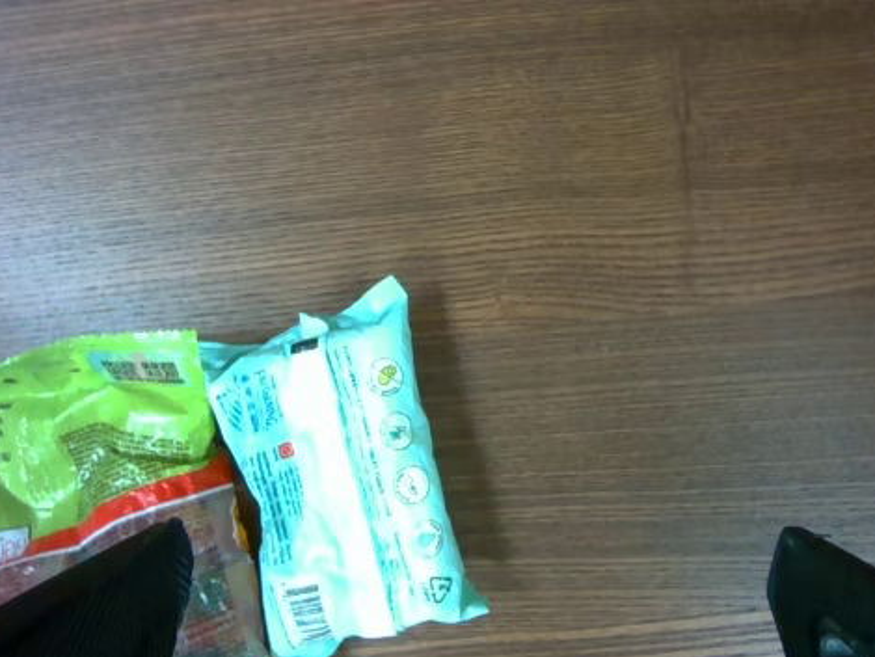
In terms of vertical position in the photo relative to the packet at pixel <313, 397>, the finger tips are further down.
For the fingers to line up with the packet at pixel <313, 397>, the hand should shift 6cm to the left.
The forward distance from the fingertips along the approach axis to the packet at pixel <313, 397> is 11cm.
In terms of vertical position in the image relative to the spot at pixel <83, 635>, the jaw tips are further up.
